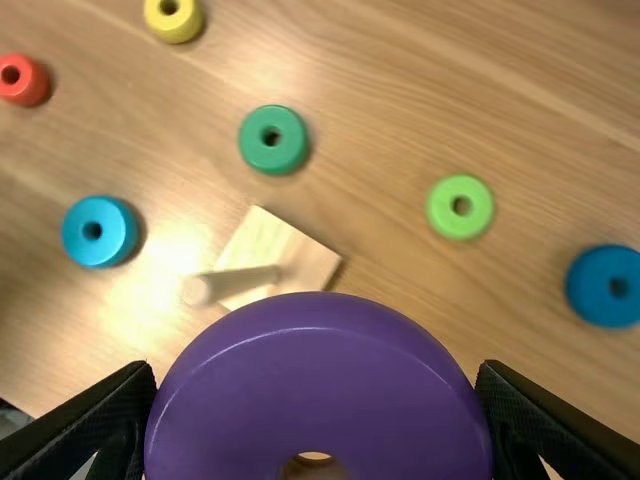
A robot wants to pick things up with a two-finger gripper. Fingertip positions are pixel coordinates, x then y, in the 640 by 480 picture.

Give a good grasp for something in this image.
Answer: [[438, 168], [471, 249]]

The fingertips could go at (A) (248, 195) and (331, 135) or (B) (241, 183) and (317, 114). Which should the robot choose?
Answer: B

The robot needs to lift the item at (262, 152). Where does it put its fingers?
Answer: [[233, 164], [315, 123]]

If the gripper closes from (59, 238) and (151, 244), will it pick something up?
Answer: Yes

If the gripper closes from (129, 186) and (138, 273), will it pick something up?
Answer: No

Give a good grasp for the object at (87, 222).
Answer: [[99, 280], [112, 185]]

